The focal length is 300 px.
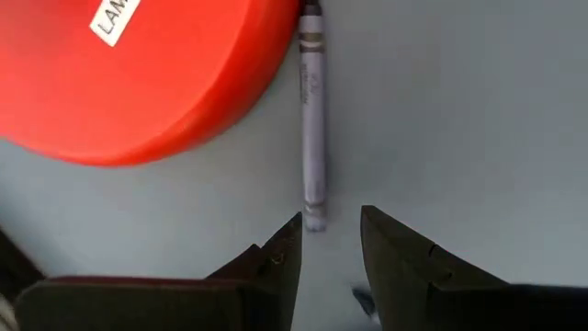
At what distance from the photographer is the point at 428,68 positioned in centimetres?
10.7

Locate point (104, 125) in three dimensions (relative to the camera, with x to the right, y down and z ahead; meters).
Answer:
(-0.065, -0.015, 0.100)

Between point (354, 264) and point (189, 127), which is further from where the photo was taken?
point (354, 264)

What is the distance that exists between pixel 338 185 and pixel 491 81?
0.220 feet

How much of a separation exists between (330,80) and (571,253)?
11.9cm

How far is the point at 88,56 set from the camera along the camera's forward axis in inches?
3.70

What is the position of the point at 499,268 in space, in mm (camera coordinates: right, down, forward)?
(86, 42, 125)

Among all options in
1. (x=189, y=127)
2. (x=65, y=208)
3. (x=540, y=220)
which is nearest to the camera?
(x=189, y=127)

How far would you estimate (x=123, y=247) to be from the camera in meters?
0.150

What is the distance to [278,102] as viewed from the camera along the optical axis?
0.387 ft

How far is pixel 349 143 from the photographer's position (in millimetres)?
119

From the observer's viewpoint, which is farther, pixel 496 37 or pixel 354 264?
pixel 354 264

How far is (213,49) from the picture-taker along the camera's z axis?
88 mm

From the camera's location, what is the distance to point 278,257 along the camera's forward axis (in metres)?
0.067

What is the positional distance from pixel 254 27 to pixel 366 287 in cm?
11.7

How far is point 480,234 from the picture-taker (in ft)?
0.400

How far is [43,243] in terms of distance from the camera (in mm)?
157

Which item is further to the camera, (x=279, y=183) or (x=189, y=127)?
(x=279, y=183)

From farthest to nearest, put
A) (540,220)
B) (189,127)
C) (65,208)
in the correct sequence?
(65,208) > (540,220) > (189,127)

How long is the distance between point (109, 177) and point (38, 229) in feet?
0.187

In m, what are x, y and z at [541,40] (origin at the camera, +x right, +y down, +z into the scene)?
(0.083, -0.043, 0.100)

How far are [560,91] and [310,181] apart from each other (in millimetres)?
94

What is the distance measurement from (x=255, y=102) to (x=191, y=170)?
4.3cm
